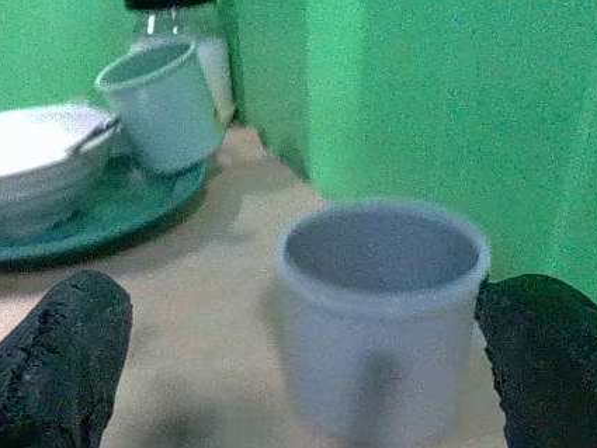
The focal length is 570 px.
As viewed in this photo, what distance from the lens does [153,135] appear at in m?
0.410

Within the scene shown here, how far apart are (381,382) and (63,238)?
0.862 feet

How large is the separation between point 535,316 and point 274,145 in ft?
1.542

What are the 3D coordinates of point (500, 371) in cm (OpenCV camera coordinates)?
(3.3, 2.4, 9.4)

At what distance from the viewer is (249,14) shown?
533 mm

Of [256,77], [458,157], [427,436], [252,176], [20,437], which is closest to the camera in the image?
[20,437]

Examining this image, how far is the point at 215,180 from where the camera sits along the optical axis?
44.8cm

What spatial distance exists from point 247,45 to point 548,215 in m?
0.385

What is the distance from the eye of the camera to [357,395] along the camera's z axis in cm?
21.4

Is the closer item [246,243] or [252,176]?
[246,243]

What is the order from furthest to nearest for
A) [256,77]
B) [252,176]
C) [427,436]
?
[256,77] > [252,176] > [427,436]

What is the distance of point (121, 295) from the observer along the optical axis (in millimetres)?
92

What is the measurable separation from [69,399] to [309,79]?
1.292 ft

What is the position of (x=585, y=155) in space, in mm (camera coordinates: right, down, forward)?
(108, -26, 223)

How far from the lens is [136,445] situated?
0.738 ft

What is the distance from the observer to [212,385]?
0.253 metres

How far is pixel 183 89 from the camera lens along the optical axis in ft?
1.314

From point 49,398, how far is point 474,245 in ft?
0.624

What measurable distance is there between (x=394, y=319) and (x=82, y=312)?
5.08 inches

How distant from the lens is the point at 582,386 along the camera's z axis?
72 millimetres

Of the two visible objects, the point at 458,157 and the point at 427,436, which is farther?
the point at 458,157

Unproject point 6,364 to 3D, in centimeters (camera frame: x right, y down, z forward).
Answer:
(-3.6, 1.7, 6.7)

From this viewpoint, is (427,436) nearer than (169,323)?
Yes
